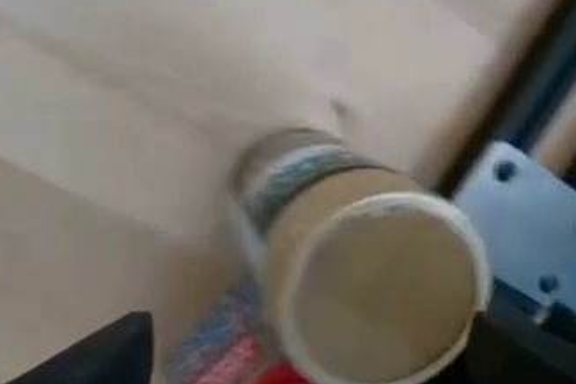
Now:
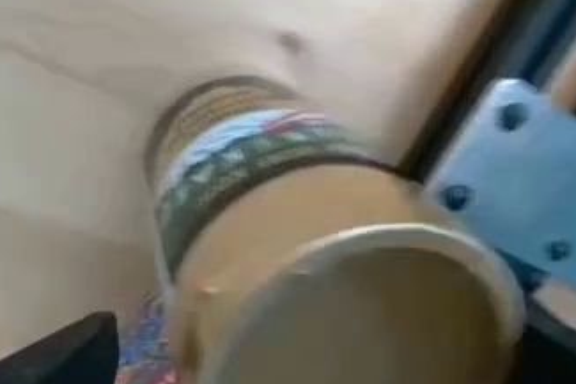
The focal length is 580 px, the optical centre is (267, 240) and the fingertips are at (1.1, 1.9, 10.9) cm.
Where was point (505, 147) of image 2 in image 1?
[502, 194]
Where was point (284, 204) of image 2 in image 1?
[344, 186]
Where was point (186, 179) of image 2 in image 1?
[273, 182]
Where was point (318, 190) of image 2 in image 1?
[365, 179]
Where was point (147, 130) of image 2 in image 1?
[233, 164]
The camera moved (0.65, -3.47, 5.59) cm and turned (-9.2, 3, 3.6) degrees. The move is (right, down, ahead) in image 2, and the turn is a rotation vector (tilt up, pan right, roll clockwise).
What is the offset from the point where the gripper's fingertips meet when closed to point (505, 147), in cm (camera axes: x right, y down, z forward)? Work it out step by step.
Match in image 1: (502, 194)
Lens distortion: small
With the camera's turn undone = (502, 194) rotated by (9.2, -3, -3.6) degrees = (467, 86)
Disparity in y = 86 - 147 = -61 px
Pixels from centre = 86 - 240 = -154 px
Depth = (focal length * move down - pixels from centre * move ahead) / disparity = (580 * (-3.47) - (-154) * 5.59) / (-61) = (-2012.6 - (-860.86)) / (-61) = -1151.74 / (-61) = 18.9 cm
Right of the camera = (x - centre x) * depth / focal length = (505 - 267) * 18.9 / 580 = 7.8 cm
Down from the camera = (y - centre y) * depth / focal length = (147 - 240) * 18.9 / 580 = -3.0 cm
From the fingertips = (right, down, depth) - fingertips = (7.8, -3.0, 18.9) - (1.1, 1.9, 10.9) = (6.7, -4.9, 8.0) cm
Is that point where the fingertips would close? no
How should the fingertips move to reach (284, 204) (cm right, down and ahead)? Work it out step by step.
Match in image 1: (344, 186)
Lens distortion: small
With the camera's turn undone = (344, 186) rotated by (9.2, -3, -3.6) degrees = (308, 86)
Disparity in y = 86 - 204 = -118 px
Pixels from centre = 86 - 240 = -154 px
Depth = (focal length * move down - pixels from centre * move ahead) / disparity = (580 * (-3.47) - (-154) * 5.59) / (-118) = (-2012.6 - (-860.86)) / (-118) = -1151.74 / (-118) = 9.8 cm
Right of the camera = (x - centre x) * depth / focal length = (284 - 267) * 9.8 / 580 = 0.3 cm
Down from the camera = (y - centre y) * depth / focal length = (204 - 240) * 9.8 / 580 = -0.6 cm
From the fingertips = (right, down, depth) - fingertips = (0.3, -0.6, 9.8) - (1.1, 1.9, 10.9) = (-0.8, -2.5, -1.1) cm
Is that point where the fingertips would close? no
